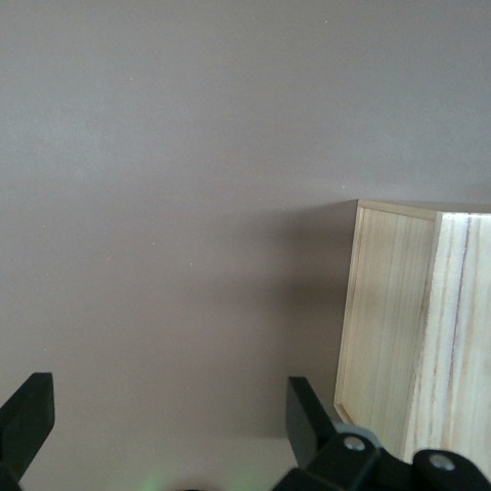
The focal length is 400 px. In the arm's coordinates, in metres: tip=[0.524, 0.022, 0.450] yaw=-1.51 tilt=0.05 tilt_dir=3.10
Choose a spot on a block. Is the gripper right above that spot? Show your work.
Block: at (430, 363)
Where the gripper would land: (190, 248)
Error right in the image ≈ 0.260 m
Error up in the image ≈ -0.103 m
Image right, in the arm's axes = (cos(yaw), sin(yaw)) = (cos(-1.51), sin(-1.51)) = (0.061, -0.998)
Image up, in the arm's axes = (-sin(yaw), cos(yaw)) = (0.998, 0.061)
Move = error right * image right + error up * image up = 0.260 * (0.061, -0.998) + (-0.103) * (0.998, 0.061) = (-0.087, -0.266) m
Goal = tip + move = (0.524, 0.022) + (-0.087, -0.266) = (0.437, -0.244) m
Distance to move = sqrt((-0.087)^2 + (-0.266)^2) = 0.280 m
Lined up (within 0.02 m)? 0.280 >= 0.02, so no
